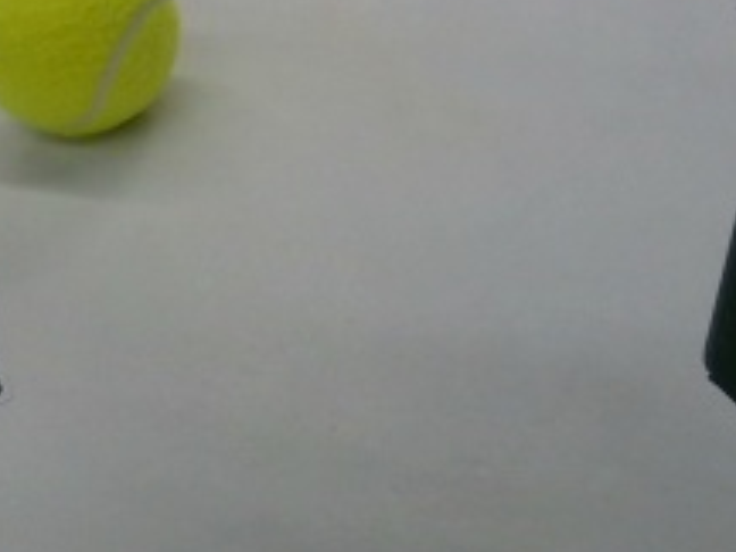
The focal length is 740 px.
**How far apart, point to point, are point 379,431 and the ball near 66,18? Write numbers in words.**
thirteen centimetres

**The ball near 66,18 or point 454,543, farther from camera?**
the ball near 66,18

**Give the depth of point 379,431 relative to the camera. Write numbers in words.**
fifteen centimetres

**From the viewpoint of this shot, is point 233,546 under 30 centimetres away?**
yes

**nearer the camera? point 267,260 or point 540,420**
point 540,420

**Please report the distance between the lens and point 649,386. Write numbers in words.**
fifteen centimetres

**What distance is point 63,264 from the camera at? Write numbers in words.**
nineteen centimetres

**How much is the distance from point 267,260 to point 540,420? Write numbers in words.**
seven centimetres

